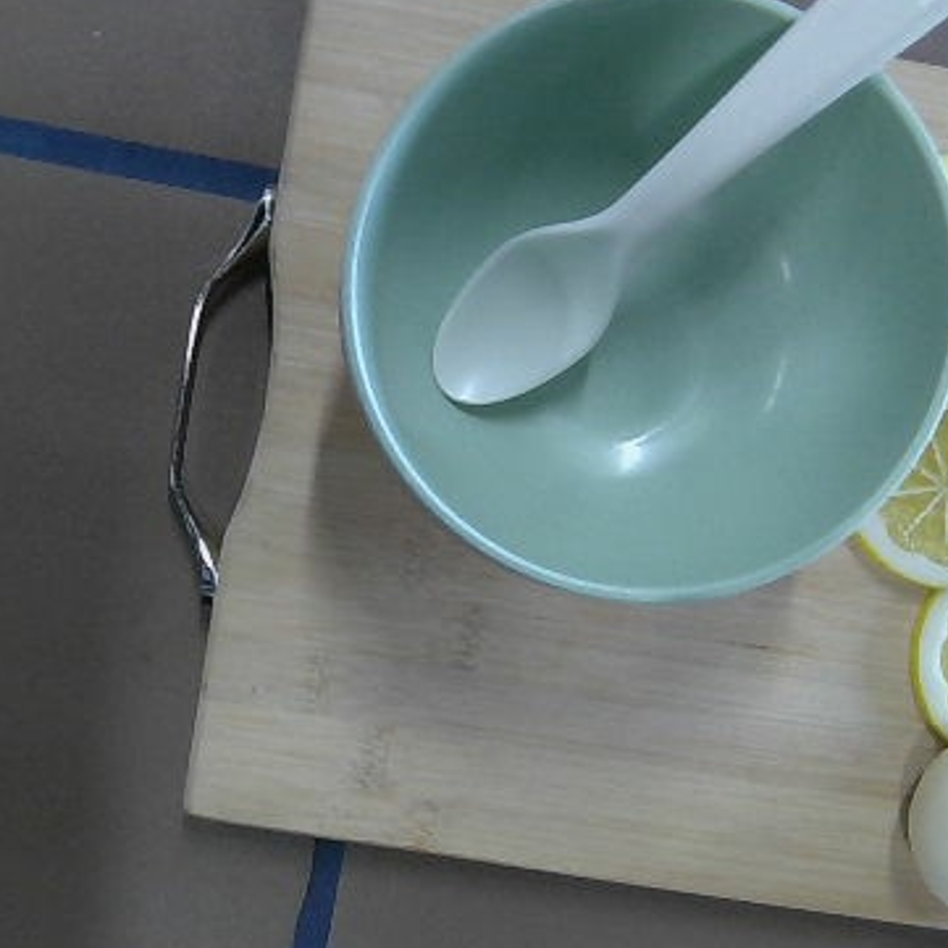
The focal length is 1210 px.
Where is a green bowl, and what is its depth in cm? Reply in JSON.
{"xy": [673, 363], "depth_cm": 31.8}
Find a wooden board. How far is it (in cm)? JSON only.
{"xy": [568, 731], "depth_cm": 34.4}
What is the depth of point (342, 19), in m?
0.325
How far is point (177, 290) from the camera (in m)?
0.341
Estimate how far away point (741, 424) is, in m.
0.308
